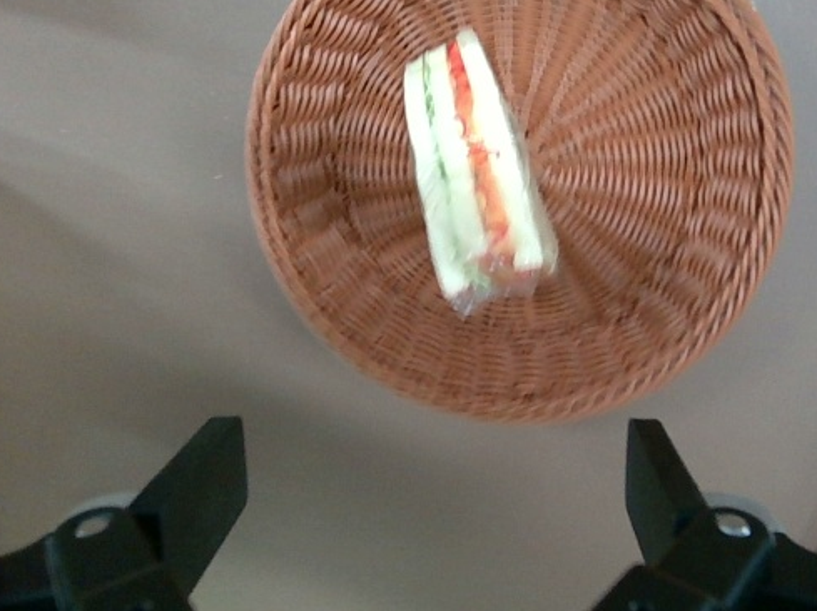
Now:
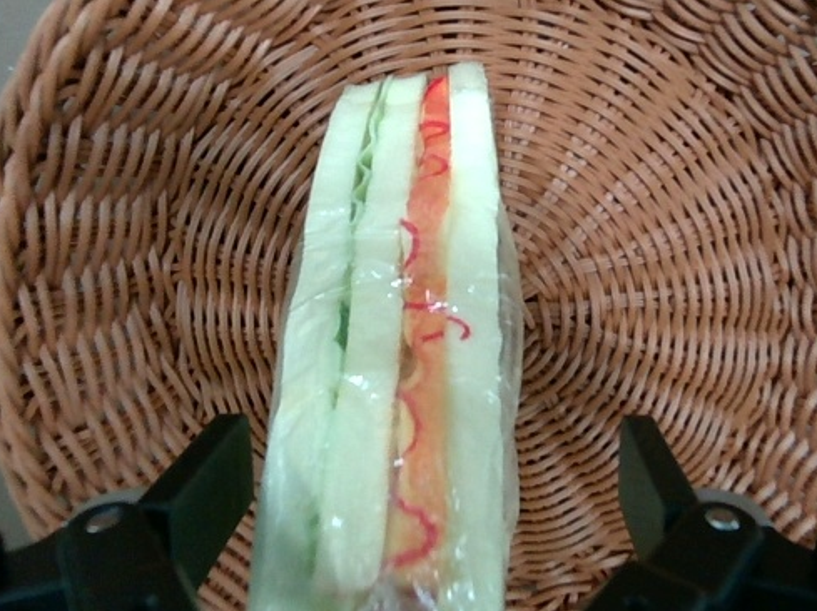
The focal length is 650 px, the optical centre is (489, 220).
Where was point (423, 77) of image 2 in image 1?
[443, 46]
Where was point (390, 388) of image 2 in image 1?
[471, 186]
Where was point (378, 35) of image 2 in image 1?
[413, 32]
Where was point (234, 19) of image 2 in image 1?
[338, 49]
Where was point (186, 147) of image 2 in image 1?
[331, 127]
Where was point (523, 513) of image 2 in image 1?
[579, 276]
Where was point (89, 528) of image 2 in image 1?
on the gripper
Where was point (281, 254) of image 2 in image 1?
[399, 170]
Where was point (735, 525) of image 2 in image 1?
on the gripper
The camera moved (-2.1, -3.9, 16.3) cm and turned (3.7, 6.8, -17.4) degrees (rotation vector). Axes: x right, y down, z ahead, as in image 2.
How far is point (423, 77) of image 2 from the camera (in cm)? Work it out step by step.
In image 1: (443, 46)
Lens distortion: small
With the camera's turn undone = (443, 46) rotated by (-3.7, -6.8, 17.4) degrees = (415, 71)
Parallax in x = 415 - 423 = -8 px, too small to triangulate
Estimated depth ≈ 17.4 cm
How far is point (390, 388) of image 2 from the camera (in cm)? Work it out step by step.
In image 1: (471, 186)
Lens distortion: small
With the camera's turn undone = (471, 186) rotated by (-3.7, -6.8, 17.4) degrees = (399, 212)
Parallax in y = 212 - 388 = -176 px
Pixels from centre = 212 - 220 = -8 px
Depth = (focal length · move down - pixels from centre · move ahead) / parallax = (650 · (-3.9) - (-8) · 16.3) / (-176) = (-2535 - (-130.4)) / (-176) = -2404.6 / (-176) = 13.7 cm
